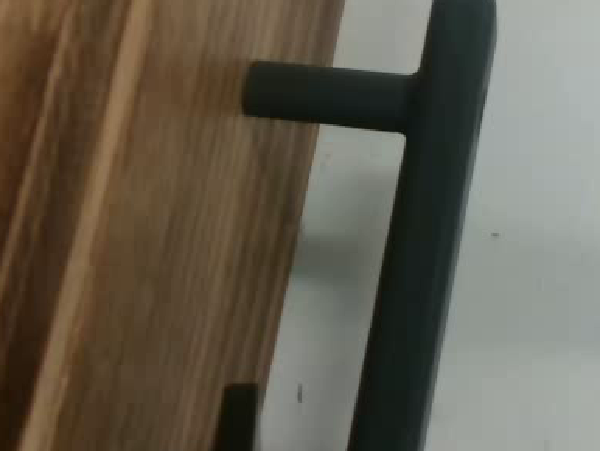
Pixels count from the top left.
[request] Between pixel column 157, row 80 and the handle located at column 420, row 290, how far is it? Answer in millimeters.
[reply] 71mm
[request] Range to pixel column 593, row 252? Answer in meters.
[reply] 0.268m
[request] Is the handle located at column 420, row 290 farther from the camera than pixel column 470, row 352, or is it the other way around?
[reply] Pixel column 470, row 352
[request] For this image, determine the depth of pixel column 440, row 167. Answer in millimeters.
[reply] 205mm
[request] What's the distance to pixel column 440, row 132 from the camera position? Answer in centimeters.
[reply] 20.7cm
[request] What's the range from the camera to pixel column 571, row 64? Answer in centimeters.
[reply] 28.2cm
